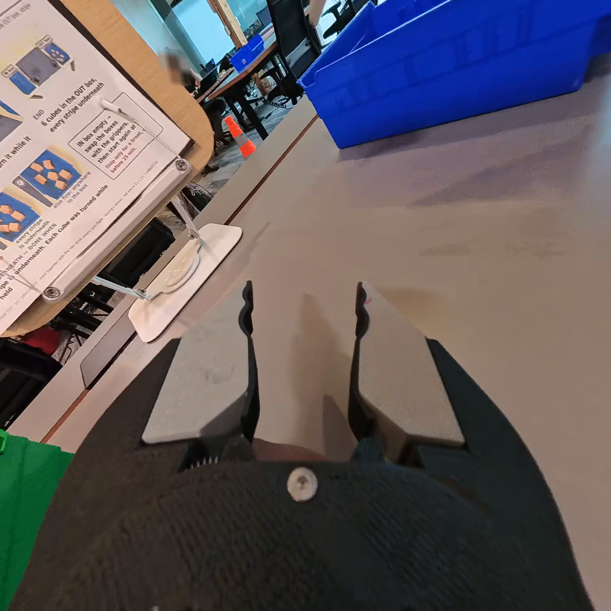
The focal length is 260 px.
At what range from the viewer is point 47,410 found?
1.372 ft

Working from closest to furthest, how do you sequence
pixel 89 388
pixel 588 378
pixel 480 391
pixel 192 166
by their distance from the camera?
pixel 480 391 < pixel 588 378 < pixel 192 166 < pixel 89 388

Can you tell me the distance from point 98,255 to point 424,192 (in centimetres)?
34.2

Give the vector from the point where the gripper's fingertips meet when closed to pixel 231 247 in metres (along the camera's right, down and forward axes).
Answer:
(-0.114, -0.076, 0.243)

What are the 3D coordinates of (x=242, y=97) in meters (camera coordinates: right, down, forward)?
(-0.623, -2.051, 2.528)

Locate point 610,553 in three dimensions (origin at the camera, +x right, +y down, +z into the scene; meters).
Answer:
(0.113, 0.092, 0.095)

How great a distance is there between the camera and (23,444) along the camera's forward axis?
208mm

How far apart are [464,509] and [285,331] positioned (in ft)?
0.666

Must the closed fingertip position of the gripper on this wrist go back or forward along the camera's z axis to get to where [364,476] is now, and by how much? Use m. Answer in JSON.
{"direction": "back", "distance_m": 0.102}

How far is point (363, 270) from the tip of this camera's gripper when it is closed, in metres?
0.101

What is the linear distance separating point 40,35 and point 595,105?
491mm

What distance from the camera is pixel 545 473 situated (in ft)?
0.373

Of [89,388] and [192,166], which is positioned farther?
[89,388]

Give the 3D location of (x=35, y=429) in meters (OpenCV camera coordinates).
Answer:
(-0.424, 0.194, 0.403)

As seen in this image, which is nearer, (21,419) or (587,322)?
(587,322)

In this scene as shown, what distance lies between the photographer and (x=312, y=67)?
343 millimetres

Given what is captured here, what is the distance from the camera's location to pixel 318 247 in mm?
290

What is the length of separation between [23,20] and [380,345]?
16.53 inches

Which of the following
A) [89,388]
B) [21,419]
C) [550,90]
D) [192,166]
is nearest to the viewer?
[550,90]

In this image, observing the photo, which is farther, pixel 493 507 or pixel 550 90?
pixel 550 90

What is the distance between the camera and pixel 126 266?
5.526 feet

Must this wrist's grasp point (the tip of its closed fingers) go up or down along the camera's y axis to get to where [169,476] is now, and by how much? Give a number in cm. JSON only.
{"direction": "down", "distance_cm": 5.1}

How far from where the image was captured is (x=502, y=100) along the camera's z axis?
0.252 metres

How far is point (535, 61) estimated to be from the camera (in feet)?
0.712

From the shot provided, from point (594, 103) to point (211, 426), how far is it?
353 millimetres

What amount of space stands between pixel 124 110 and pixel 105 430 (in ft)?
1.155

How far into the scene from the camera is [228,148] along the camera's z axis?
172.03 inches
